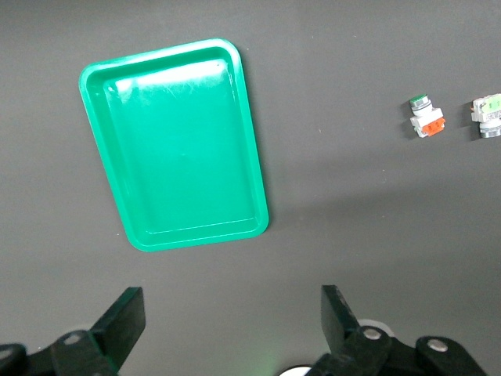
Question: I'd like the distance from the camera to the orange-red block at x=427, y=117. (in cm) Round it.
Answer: ~47 centimetres.

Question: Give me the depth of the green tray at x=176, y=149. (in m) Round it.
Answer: ~0.53 metres.

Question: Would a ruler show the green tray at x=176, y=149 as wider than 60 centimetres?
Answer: No.

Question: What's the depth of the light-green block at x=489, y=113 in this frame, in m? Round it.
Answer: ~0.46 metres.

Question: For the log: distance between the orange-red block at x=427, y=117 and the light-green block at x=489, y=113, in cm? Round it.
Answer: ~9 centimetres.

